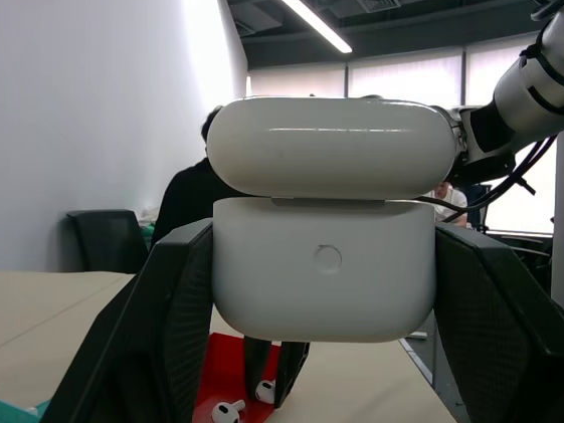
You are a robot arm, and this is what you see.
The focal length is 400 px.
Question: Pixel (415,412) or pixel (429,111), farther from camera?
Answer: pixel (415,412)

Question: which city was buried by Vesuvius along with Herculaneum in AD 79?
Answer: Pompeii was buried by the eruption along with Herculaneum.

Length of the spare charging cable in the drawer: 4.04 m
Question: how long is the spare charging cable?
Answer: The spare charging cable is 4.04 m long.

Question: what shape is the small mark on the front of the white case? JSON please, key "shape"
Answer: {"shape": "circle"}

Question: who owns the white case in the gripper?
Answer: Can't tell from the photo.

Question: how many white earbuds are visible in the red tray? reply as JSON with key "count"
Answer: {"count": 2}

